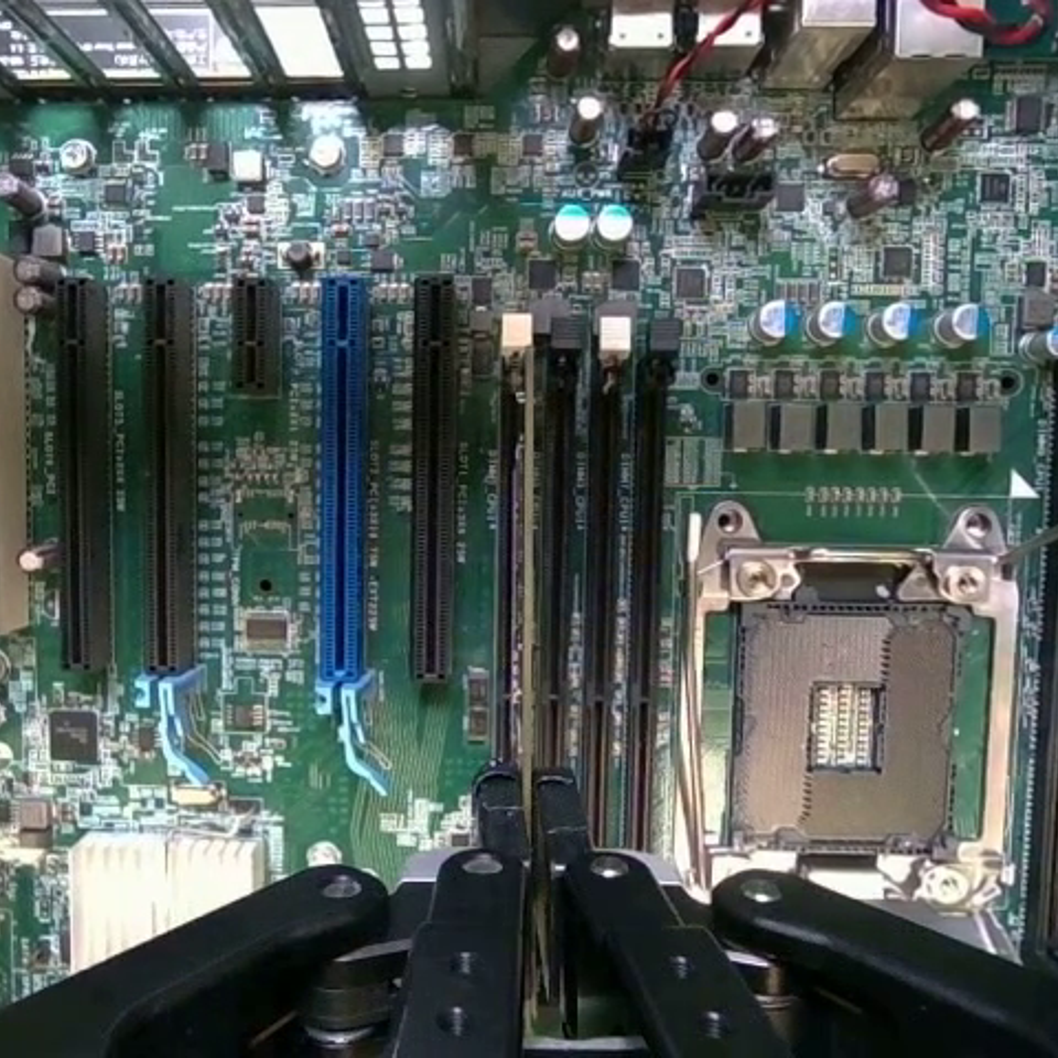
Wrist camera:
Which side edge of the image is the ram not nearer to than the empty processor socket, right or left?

right

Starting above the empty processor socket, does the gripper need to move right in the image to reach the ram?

no

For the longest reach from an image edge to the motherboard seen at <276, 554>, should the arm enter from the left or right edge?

right

